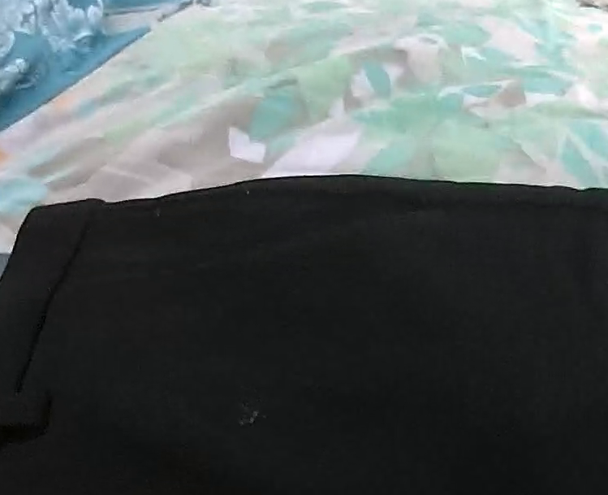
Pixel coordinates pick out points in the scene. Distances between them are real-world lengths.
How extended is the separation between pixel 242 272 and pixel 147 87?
8.88 inches

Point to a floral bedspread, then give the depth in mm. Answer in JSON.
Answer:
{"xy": [410, 66], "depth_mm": 290}

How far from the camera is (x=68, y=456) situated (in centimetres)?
11.3

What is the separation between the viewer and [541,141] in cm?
22.2

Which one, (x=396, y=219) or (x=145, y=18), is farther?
(x=145, y=18)

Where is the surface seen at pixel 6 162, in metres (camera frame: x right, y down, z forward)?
(-0.189, -0.065, 0.284)

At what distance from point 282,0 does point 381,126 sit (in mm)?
286

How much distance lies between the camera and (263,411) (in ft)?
0.390

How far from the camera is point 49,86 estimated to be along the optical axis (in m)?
0.373

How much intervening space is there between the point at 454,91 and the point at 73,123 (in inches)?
9.33

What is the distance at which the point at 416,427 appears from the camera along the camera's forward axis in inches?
4.44

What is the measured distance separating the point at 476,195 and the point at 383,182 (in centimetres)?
3.5

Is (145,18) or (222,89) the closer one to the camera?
(222,89)

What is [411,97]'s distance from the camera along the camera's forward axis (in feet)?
0.850

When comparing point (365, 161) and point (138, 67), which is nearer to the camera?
point (365, 161)

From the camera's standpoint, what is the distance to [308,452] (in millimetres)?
110

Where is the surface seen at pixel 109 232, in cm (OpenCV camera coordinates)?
(-7.4, -0.8, 18.3)

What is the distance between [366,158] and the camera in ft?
0.721
